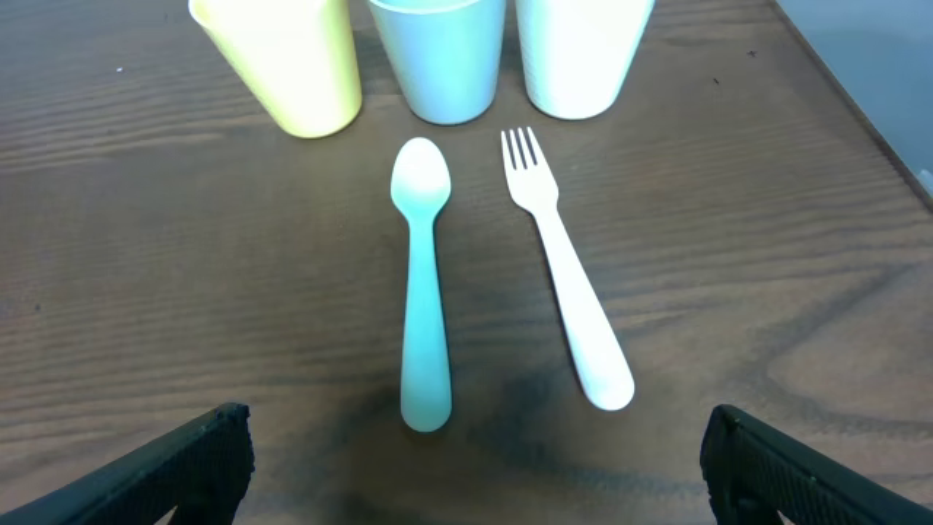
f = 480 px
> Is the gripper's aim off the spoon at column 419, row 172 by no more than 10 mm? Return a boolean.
False
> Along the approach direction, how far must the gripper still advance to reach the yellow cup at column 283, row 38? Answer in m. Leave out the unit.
0.181
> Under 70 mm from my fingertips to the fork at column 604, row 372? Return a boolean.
False
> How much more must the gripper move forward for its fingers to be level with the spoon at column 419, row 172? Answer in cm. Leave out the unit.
19.0
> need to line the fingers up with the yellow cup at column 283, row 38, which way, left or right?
left
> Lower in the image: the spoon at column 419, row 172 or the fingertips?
The fingertips
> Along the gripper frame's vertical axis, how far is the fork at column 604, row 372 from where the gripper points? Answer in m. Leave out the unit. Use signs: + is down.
0.060
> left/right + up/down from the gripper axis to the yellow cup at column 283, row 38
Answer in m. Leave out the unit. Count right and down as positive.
(-0.090, -0.070)
